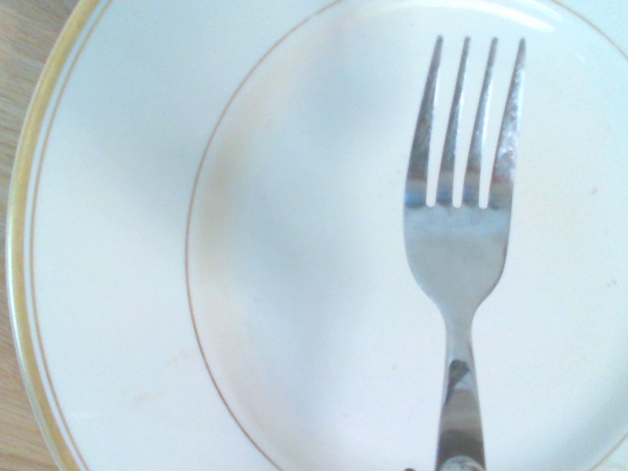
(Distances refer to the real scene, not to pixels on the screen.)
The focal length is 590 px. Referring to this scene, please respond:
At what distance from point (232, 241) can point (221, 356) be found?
34 mm

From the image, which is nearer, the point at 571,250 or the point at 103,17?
the point at 103,17

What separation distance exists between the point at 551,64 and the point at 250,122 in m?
0.097

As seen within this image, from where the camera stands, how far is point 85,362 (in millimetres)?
156

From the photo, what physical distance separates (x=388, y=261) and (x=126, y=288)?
7.8 cm

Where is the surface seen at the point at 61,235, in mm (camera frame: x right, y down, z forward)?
(-65, 1, 155)

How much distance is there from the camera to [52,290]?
0.154 m

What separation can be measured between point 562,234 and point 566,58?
0.184 ft

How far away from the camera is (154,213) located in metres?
0.164

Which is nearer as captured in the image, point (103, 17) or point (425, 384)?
point (103, 17)

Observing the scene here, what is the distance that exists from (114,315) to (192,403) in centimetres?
3.3

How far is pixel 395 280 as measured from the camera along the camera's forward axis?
18.8 cm

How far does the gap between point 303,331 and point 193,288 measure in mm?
37

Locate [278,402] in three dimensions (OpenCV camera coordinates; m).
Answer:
(-0.011, 0.053, 0.182)

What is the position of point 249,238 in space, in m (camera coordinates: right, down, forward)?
(-0.020, 0.003, 0.177)

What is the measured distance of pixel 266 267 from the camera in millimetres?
179

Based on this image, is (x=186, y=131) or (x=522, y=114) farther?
(x=522, y=114)

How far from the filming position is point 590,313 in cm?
20.1

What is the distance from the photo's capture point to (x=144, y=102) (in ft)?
0.530

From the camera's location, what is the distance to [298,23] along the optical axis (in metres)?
0.173

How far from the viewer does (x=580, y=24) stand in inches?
7.30
